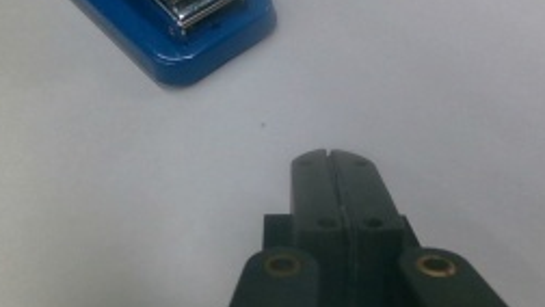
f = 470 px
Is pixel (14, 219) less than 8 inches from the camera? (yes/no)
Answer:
yes
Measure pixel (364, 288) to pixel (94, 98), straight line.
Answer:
It comes to 4.6 inches.
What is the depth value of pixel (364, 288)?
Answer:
The camera is 2.9 inches from pixel (364, 288).
